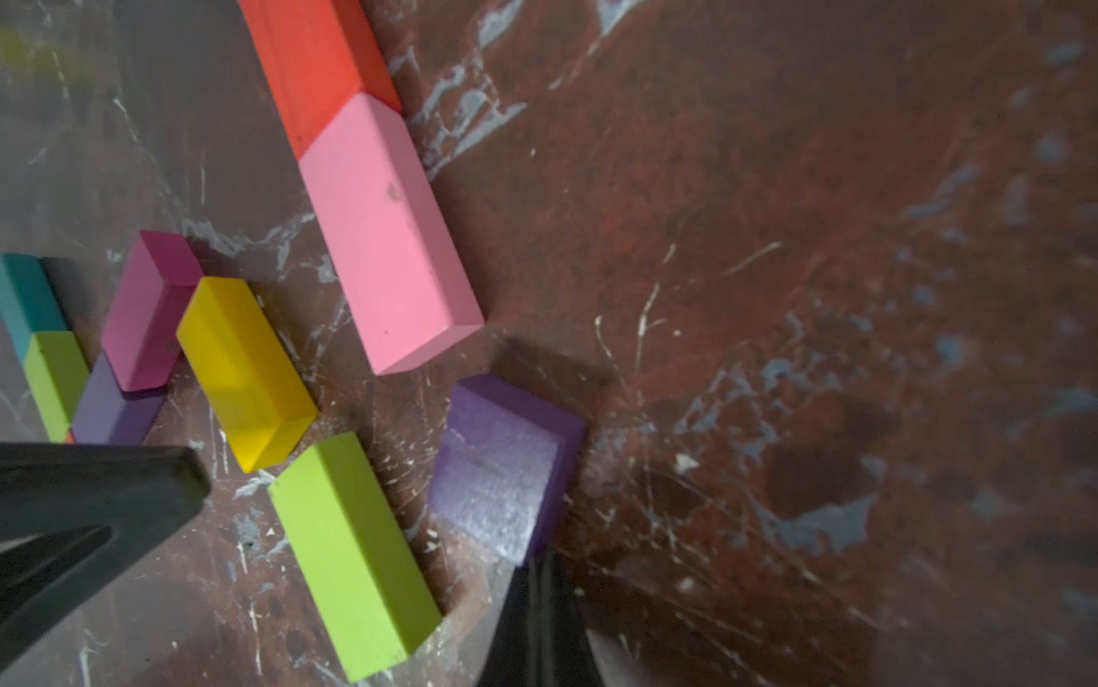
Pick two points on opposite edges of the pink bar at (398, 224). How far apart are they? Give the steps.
Actual span ≈ 3.1 cm
Endpoints: (330, 253), (438, 209)
Span in the image = √((438 − 330)² + (253 − 209)²) = 117 px
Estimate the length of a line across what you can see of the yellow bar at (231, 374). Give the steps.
Actual span ≈ 3.1 cm
Endpoints: (203, 389), (283, 349)
Span in the image = √((283 − 203)² + (389 − 349)²) = 89 px
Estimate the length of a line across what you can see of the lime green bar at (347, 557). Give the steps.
Actual span ≈ 3.2 cm
Endpoints: (304, 576), (402, 534)
Span in the image = √((402 − 304)² + (576 − 534)²) = 107 px
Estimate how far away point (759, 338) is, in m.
0.075
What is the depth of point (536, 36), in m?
0.089
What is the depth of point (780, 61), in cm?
7.0
